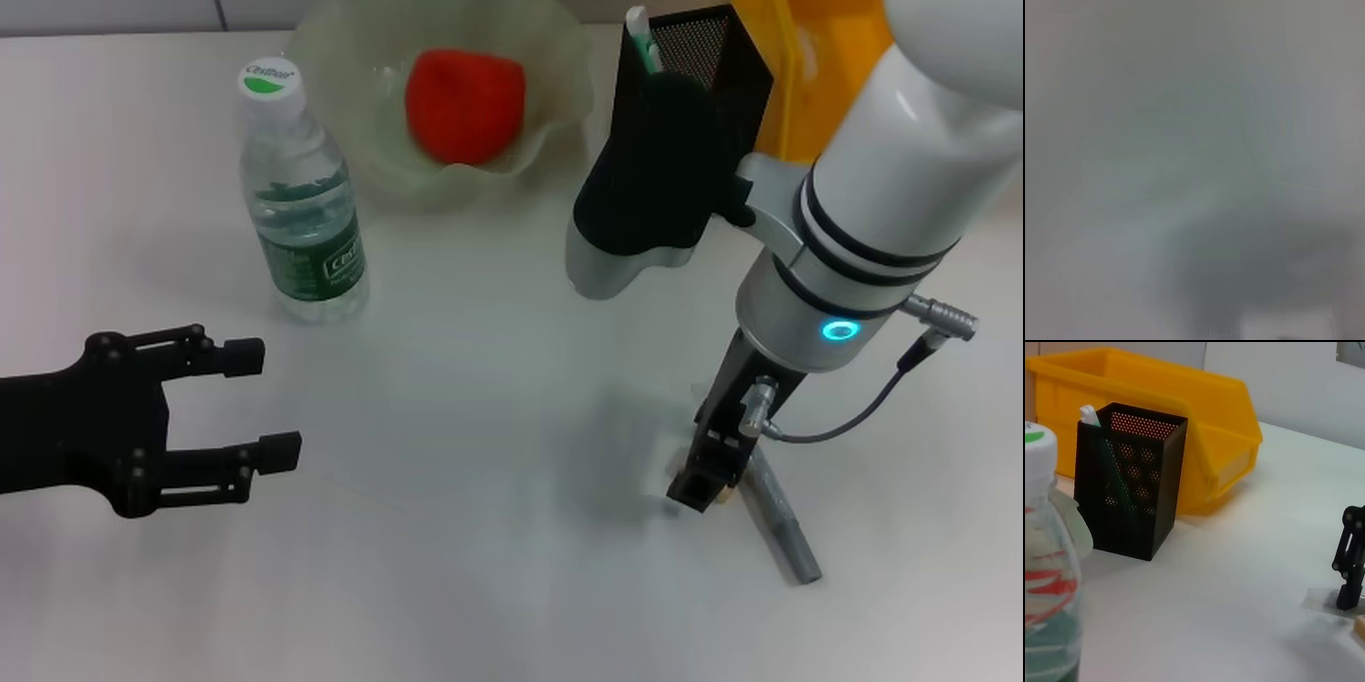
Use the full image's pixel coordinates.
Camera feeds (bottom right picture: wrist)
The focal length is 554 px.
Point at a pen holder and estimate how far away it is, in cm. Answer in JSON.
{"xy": [1132, 479], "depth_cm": 44.5}
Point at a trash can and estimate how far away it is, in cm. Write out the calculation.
Location: (1180, 427)
Edges: (1115, 552), (1135, 407)
Size in the image = √((1135 − 1115)² + (552 − 407)²) = 146 px
True size ≈ 13.0 cm
Depth = focal length × true size ÷ size in the image = 554 × 13.0 ÷ 146 = 49.3 cm
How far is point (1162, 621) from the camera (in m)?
0.397
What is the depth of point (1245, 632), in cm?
40.2
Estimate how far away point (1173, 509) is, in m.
0.515
